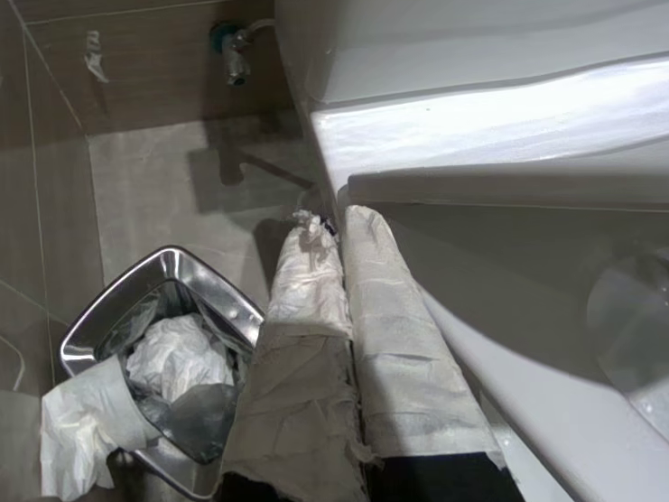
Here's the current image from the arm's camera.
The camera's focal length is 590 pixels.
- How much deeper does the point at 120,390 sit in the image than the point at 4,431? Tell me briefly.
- Just about 9.3 cm.
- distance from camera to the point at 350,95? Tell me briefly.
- The camera is 48.6 cm from the point at 350,95.
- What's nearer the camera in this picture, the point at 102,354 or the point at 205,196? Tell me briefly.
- Looks like the point at 102,354.
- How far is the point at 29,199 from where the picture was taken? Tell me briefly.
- That's 57.4 cm.
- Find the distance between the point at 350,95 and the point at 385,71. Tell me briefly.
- 3.6 cm or so.
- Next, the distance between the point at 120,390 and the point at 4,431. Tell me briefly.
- roughly 10.9 cm
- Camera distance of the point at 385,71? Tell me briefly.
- 46.3 cm, roughly.
